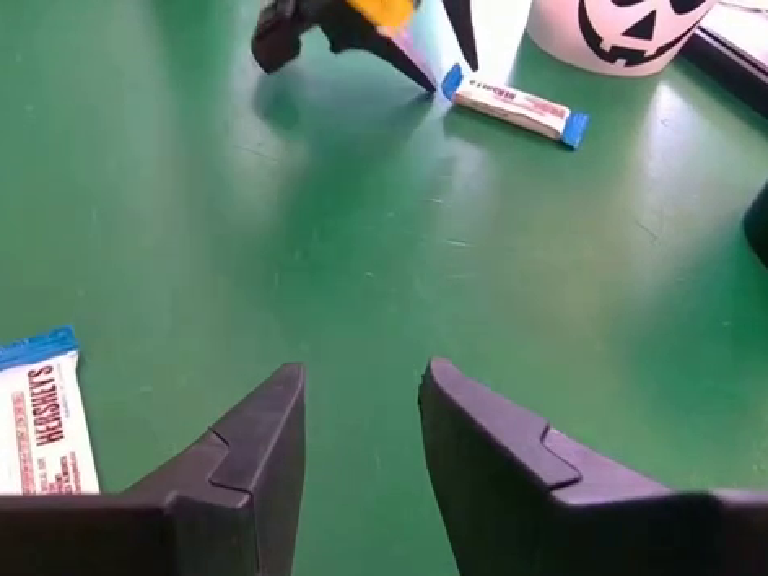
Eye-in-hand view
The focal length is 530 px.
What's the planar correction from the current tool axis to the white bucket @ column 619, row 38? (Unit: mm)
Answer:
Move 194 mm to the right and 94 mm up.
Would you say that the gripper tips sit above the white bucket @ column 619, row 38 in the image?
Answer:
No.
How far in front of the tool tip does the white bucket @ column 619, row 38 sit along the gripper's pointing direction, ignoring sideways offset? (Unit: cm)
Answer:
30 cm forward.
